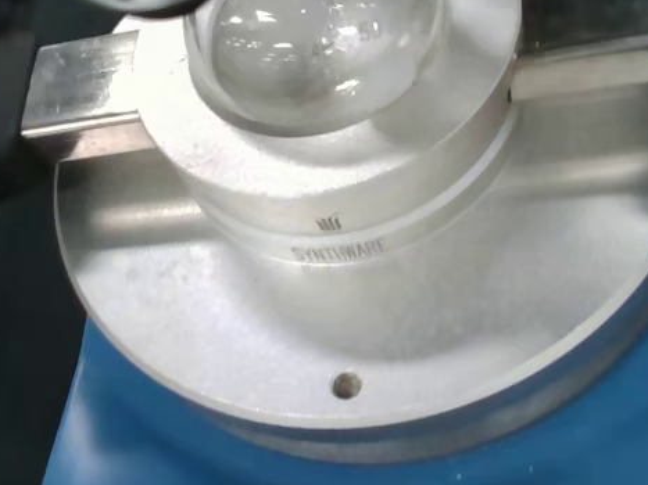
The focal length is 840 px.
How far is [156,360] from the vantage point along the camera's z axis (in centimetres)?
17.3

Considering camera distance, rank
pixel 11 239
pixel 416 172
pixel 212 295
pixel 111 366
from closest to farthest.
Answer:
pixel 416 172 → pixel 212 295 → pixel 111 366 → pixel 11 239

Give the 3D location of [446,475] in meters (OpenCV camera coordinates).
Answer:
(0.026, 0.050, 0.184)

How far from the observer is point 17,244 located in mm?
316

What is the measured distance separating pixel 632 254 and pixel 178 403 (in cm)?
10.9

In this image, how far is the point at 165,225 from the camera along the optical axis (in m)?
0.188

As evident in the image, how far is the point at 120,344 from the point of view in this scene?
0.177m

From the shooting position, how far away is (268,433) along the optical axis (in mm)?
172

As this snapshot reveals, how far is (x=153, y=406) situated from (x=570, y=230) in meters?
0.106

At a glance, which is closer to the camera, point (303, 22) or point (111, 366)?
point (303, 22)

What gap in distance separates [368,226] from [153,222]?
0.053 m

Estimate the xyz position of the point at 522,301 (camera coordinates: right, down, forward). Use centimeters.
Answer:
(3.7, 1.1, 16.2)

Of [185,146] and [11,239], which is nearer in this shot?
[185,146]

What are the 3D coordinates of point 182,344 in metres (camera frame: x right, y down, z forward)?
(-0.029, 0.021, 0.174)

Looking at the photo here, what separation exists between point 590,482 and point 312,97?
96 mm

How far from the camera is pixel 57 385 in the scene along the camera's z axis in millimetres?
283

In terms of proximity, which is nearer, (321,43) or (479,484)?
(321,43)

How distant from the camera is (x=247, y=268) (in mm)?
178

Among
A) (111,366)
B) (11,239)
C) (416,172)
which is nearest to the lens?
(416,172)

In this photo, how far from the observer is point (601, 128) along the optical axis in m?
0.174

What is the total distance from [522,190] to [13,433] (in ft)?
0.632

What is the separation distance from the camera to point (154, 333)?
0.176 meters

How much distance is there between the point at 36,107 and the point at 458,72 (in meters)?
0.091
